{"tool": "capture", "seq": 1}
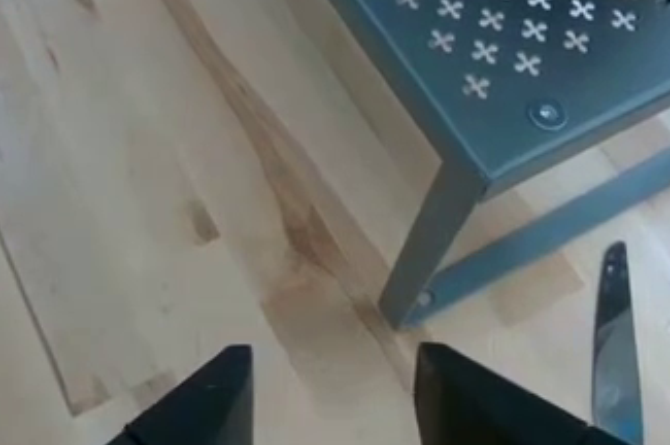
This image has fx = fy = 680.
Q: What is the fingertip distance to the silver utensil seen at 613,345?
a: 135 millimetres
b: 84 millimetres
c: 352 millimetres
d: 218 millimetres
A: d
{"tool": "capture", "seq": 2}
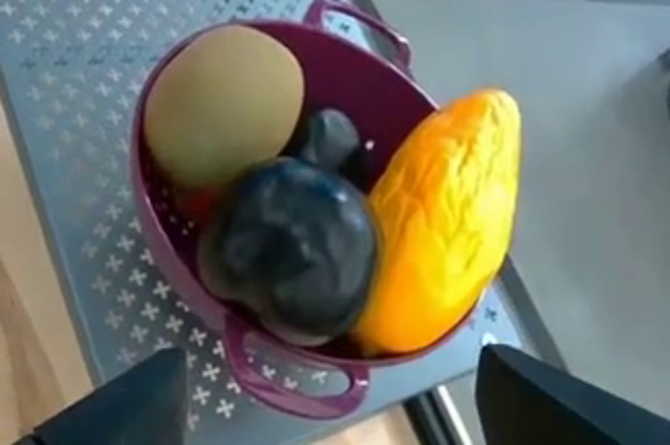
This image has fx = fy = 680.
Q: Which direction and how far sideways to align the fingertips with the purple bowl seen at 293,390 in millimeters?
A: 8 millimetres left
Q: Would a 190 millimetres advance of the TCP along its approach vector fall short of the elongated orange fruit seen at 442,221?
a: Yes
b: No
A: b
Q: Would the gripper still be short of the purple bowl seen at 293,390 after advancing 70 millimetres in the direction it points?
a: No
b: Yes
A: b
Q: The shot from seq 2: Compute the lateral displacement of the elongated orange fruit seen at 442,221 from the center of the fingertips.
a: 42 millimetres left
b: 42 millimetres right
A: b
